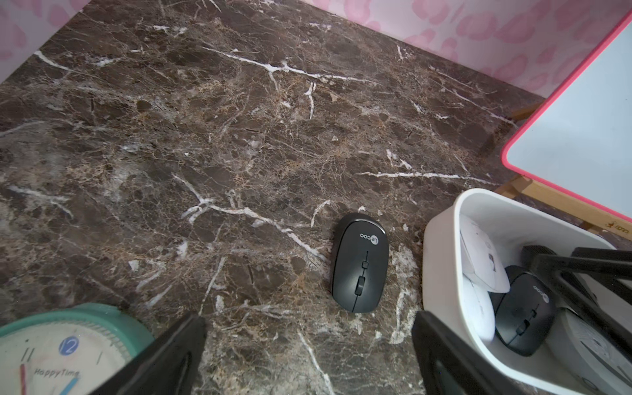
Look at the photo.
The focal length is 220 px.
[request] Which way must you shift to be aligned with the black mouse: left or right?
[reply] Pretty sure it's right.
[request] The gripper should point straight at the teal clock. How far must it move in each in-plane direction? Give it in inches.
[reply] 6.5 inches to the left and 2.3 inches down, then it's aligned.
[request] How far are the pincers' tips from the white storage box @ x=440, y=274? Give it in inches.
[reply] I estimate 7.1 inches.
[request] Tool tip moves 1.9 inches along its heading. Still short of the teal clock afterwards?
[reply] no
[request] How far does the hand have to reach forward to get level with the black mouse? Give it in inches.
[reply] 4.2 inches or so.
